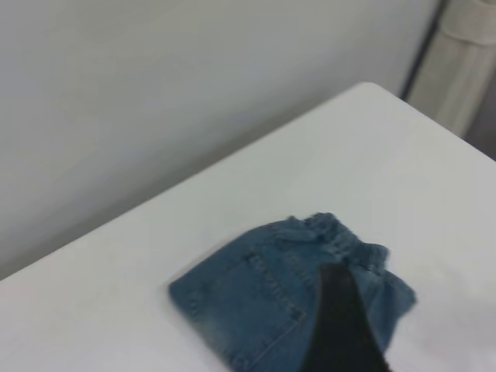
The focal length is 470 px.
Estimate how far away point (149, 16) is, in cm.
65.6
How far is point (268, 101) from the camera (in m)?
1.016
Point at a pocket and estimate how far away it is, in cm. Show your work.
Location: (242, 311)
Edge pixels: (206, 340), (280, 285)
Apparent span = sqrt((280 - 206)^2 + (340 - 285)^2) = 92 px
Actual span: about 12.2 cm
Depth = focal length * actual span / apparent span = 470 * 12.2 / 92 = 62.3 cm
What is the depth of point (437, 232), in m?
0.790
